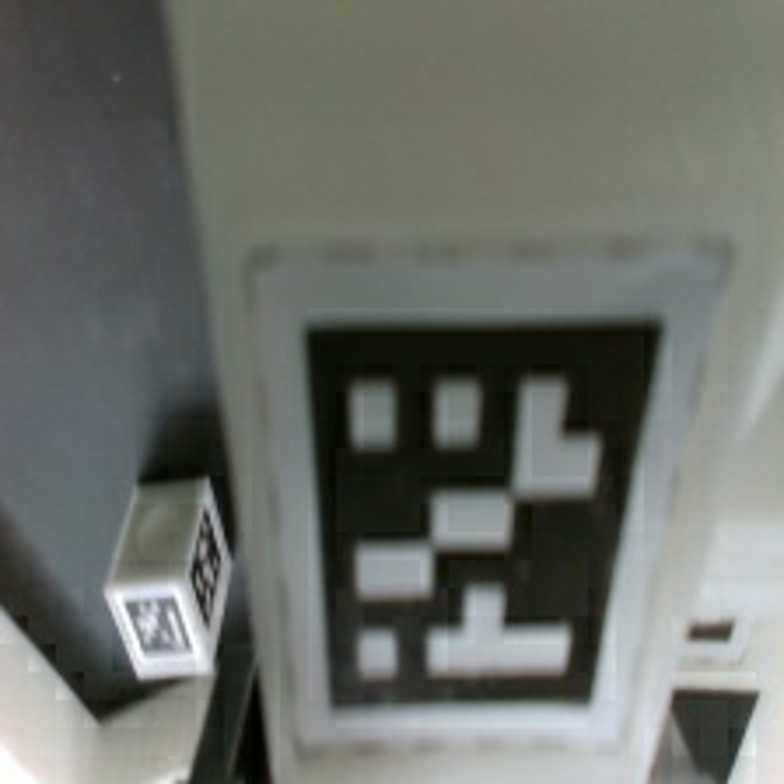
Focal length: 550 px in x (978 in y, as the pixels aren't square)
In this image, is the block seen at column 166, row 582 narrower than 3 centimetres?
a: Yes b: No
b
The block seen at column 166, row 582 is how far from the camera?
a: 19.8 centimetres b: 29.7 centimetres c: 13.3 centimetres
a
